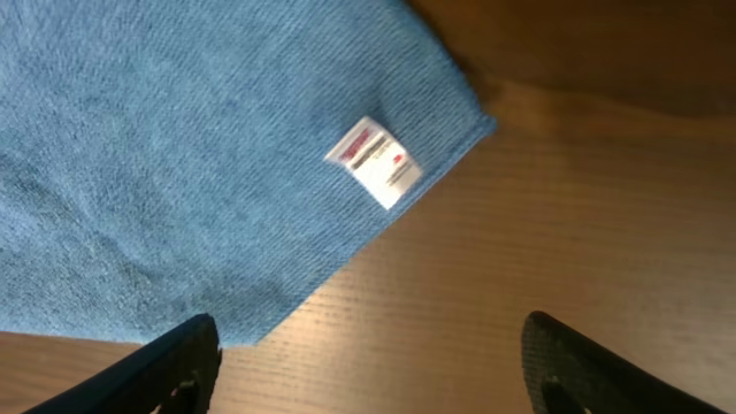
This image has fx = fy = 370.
Q: in this photo, which way does the blue cloth at (182, 213) have to slide to end up at the white tag: right or left?
A. right
B. left
A: A. right
Q: If the gripper travels 13 centimetres the way it's pointing, do its fingertips pass the point level with the blue cloth at (182, 213)?
A. No
B. Yes
A: B. Yes
Q: In the camera frame, which vertical direction should the end effector take to move away from the white tag: up or down?
A. down
B. up
A: A. down
